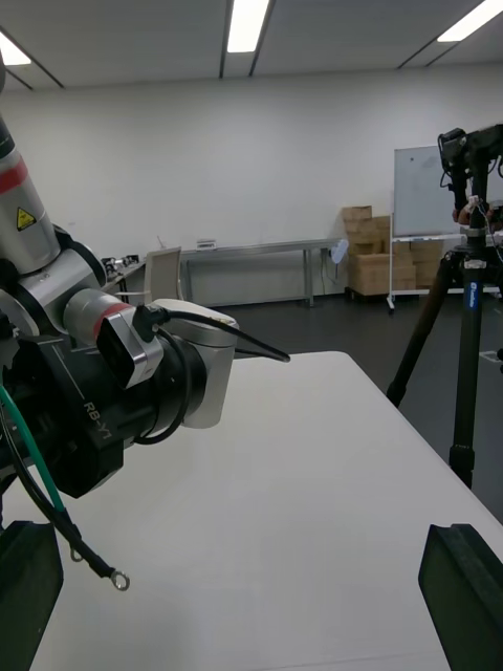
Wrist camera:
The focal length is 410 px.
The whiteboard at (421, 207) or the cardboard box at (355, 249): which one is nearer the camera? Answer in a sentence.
Checking the whiteboard at (421, 207) against the cardboard box at (355, 249), the one with less depth is the whiteboard.

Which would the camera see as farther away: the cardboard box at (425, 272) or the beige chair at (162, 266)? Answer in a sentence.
When the cardboard box at (425, 272) and the beige chair at (162, 266) are compared by camera distance, the farther is the cardboard box.

